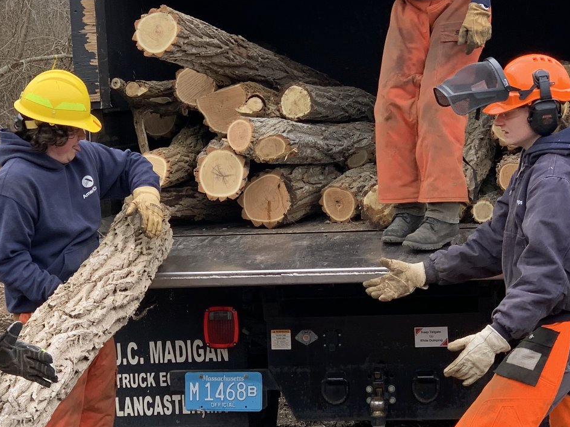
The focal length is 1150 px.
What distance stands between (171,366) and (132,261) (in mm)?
632

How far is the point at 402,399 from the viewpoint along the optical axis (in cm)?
440

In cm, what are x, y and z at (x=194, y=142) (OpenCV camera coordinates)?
(-45, -35, 560)

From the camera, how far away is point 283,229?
5.25 metres

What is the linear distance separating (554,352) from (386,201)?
145 cm

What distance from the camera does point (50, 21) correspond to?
1704 centimetres

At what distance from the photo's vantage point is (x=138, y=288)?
406 centimetres

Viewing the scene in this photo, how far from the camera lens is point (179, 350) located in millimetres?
4562

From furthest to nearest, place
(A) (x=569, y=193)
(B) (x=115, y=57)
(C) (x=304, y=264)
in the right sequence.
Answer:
(B) (x=115, y=57) > (C) (x=304, y=264) > (A) (x=569, y=193)

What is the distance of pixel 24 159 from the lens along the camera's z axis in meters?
4.08

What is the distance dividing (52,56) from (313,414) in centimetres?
701

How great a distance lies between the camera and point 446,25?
16.0 ft

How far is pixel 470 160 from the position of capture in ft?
17.4

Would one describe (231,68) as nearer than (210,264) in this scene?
No

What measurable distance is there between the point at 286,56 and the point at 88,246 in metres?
2.69

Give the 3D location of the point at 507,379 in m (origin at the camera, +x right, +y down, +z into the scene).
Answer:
(0.68, 0.51, 3.52)

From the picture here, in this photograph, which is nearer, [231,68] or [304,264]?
[304,264]

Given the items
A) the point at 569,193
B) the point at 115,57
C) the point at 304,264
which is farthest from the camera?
the point at 115,57

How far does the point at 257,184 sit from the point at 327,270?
1222 mm

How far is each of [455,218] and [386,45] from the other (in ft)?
2.83

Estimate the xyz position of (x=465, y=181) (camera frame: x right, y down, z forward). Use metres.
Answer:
(0.74, -0.13, 4.75)

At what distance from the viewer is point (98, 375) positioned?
4.21 meters
